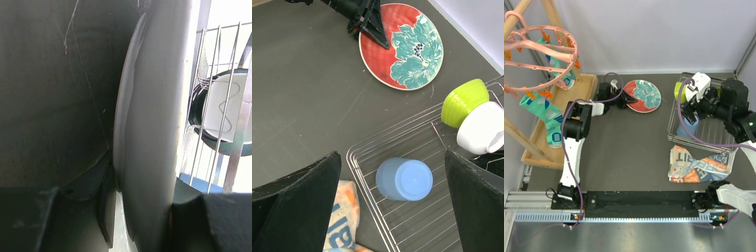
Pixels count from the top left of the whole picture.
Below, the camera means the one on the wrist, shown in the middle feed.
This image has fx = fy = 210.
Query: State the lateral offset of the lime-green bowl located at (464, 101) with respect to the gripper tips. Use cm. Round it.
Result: About 13 cm to the right.
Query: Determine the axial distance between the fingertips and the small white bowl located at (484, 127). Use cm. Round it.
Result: Still 15 cm.
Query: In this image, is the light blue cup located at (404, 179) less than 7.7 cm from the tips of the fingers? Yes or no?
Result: No.
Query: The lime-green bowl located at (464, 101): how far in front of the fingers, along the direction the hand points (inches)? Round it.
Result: That'd be 8 in.
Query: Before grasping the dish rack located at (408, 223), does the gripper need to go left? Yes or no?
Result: No.
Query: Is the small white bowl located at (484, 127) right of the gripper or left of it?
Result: right
